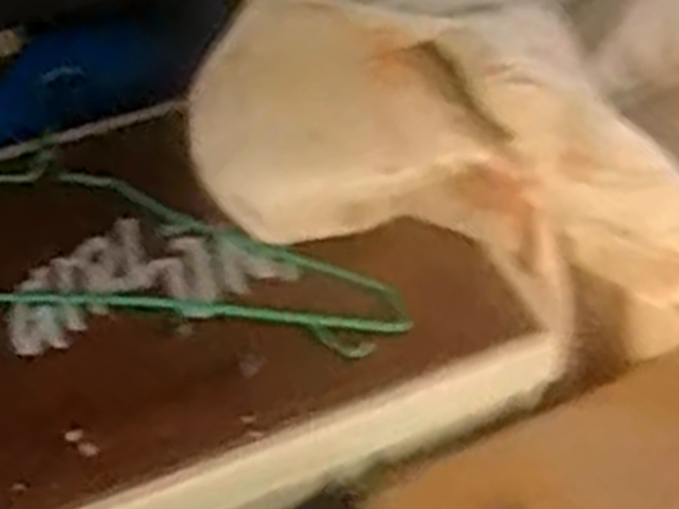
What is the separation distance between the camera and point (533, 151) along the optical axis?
2.431 ft

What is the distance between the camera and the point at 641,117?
0.886m

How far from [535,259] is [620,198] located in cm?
6.6

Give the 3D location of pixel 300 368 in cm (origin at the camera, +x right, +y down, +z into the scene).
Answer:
(-2.3, 6.7, 70.0)

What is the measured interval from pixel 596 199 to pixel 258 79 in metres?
0.231

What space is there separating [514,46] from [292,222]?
16.3 centimetres

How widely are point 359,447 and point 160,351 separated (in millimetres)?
131

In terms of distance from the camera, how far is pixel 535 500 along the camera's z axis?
71.9 centimetres

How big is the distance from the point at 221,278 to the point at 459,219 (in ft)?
0.502

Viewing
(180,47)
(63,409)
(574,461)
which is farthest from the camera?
(180,47)

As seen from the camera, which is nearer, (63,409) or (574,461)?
(63,409)

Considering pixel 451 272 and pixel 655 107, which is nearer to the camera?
pixel 451 272

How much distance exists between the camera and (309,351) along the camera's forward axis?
709 mm

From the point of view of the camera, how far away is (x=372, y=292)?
737 mm

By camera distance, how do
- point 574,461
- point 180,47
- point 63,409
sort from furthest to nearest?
point 180,47, point 574,461, point 63,409

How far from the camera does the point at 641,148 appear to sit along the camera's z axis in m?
0.739

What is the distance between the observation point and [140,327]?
0.713 m

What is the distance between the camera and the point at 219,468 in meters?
0.666

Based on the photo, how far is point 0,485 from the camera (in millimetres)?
633

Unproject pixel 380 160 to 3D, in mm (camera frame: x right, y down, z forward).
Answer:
(23, -54, 689)

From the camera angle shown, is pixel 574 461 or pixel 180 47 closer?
pixel 574 461

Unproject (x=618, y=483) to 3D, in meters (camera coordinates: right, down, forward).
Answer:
(0.169, 0.139, 0.728)

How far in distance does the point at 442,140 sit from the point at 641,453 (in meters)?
0.230
